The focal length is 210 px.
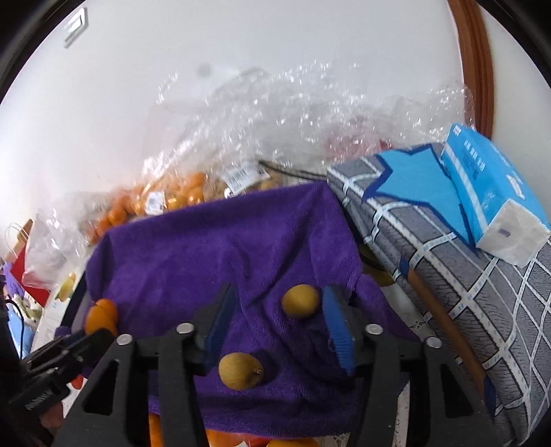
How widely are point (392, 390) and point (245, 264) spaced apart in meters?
0.161

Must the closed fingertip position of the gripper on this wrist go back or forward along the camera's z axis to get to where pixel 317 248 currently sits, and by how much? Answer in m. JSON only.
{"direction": "forward", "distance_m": 0.047}

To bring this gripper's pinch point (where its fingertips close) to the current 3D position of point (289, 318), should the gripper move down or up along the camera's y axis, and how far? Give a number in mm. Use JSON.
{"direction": "down", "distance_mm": 24}

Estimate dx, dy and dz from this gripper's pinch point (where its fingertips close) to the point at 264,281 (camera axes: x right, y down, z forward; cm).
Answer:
(-1.3, 0.2, 4.0)

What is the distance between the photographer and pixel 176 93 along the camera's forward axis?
28.0 centimetres

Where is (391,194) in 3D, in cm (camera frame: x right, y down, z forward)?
(9.2, -3.3, 15.6)

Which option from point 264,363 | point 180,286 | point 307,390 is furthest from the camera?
point 180,286

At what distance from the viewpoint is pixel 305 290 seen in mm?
140

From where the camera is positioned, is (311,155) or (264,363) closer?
(264,363)

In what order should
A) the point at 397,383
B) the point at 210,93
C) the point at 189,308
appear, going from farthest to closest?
the point at 210,93
the point at 189,308
the point at 397,383

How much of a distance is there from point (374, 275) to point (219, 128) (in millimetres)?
301

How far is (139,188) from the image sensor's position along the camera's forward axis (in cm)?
33.8

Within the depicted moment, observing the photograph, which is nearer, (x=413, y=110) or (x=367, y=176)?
(x=367, y=176)

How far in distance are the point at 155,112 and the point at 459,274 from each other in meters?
0.469

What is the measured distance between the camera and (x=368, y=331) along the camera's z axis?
0.235 feet

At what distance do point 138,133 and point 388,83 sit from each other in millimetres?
479

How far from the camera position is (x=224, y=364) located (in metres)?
0.108

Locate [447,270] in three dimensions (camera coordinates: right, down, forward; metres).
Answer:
(0.099, 0.022, 0.095)

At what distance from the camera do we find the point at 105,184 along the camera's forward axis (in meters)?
0.379

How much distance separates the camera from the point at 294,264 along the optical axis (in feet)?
0.585

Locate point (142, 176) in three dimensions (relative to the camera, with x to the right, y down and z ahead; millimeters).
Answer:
(-267, -112, 339)

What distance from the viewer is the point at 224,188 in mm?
266

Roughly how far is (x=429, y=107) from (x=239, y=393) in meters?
0.481

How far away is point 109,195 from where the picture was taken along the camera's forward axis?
316 millimetres

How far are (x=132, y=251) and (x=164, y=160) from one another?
175 millimetres

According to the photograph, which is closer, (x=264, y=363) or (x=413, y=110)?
(x=264, y=363)

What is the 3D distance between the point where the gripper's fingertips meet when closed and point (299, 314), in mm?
24
